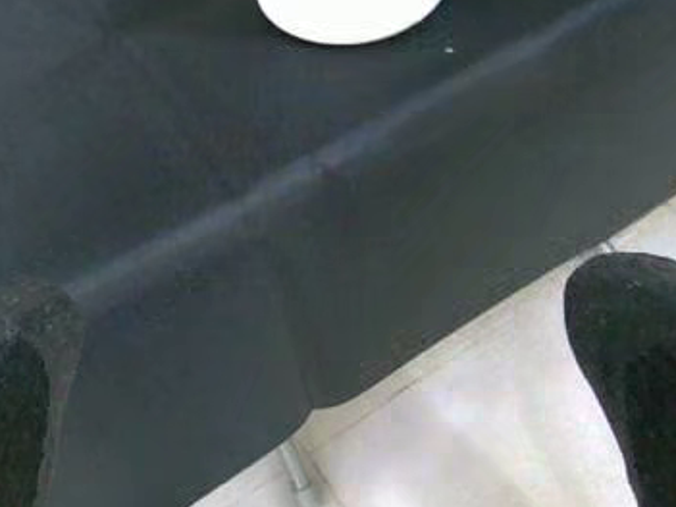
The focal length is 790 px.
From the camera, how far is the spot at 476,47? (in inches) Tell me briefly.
Approximately 11.3 in.
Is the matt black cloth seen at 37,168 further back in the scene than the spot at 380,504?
no
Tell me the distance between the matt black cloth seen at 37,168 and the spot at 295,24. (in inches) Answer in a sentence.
I'd say 4.3 in.
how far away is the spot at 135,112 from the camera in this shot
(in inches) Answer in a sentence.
It's roughly 11.2 in from the lens.
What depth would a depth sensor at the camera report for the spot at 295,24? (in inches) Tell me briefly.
About 11.4 in.
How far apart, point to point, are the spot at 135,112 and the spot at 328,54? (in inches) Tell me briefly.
Straight line: 3.0 in.
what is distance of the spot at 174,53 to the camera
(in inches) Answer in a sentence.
That's 11.8 in.
